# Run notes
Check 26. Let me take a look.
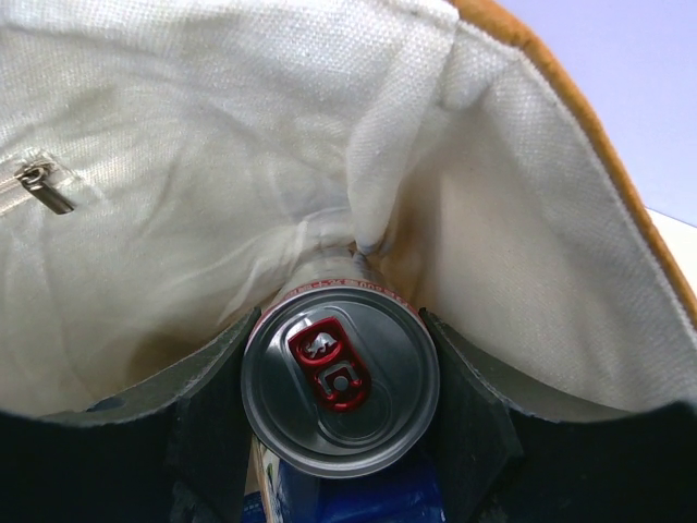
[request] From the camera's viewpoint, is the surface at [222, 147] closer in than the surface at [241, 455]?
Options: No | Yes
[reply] No
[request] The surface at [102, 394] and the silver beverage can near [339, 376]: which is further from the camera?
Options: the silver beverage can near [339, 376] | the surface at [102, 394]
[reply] the surface at [102, 394]
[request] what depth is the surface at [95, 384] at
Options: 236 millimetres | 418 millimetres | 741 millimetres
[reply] 236 millimetres
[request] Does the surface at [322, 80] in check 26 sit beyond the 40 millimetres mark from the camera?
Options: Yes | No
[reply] Yes
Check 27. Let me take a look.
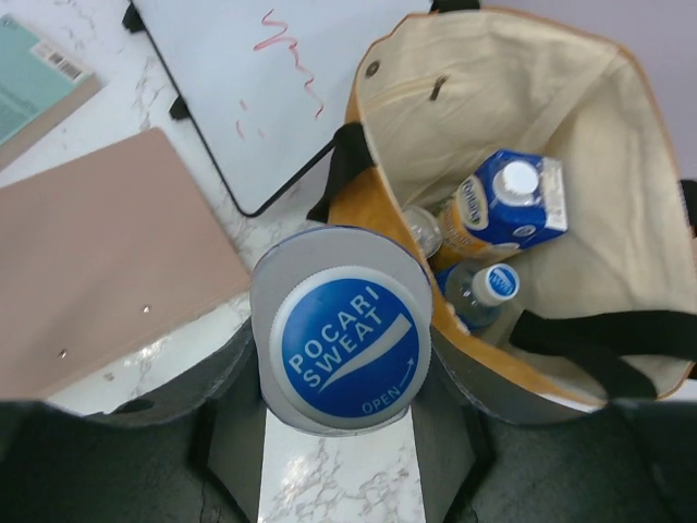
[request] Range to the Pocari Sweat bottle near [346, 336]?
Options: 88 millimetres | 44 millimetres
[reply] 88 millimetres
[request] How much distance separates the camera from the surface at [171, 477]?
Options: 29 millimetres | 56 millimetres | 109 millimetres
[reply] 56 millimetres
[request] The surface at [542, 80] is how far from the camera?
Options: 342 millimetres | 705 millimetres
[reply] 342 millimetres
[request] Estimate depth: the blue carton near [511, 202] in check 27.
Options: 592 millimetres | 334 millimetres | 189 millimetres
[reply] 334 millimetres
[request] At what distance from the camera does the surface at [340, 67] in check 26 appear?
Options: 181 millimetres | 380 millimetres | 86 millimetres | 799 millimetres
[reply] 86 millimetres
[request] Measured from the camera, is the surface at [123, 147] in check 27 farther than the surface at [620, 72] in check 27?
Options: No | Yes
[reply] Yes
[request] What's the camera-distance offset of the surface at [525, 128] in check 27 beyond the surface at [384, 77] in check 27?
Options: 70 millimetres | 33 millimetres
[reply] 70 millimetres
